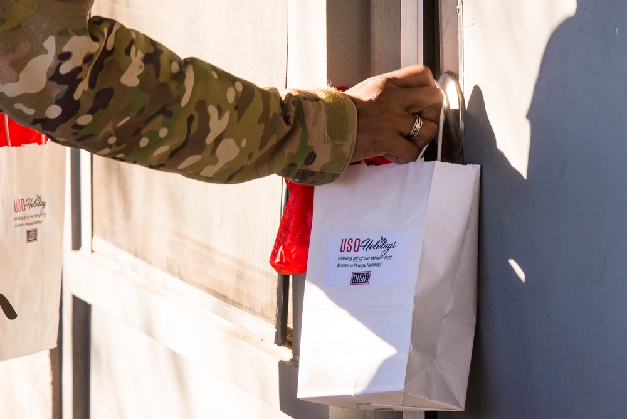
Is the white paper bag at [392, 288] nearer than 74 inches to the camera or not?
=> yes
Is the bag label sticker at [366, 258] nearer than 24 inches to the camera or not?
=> no
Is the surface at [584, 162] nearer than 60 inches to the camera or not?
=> yes
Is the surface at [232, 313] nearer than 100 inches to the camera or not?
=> yes
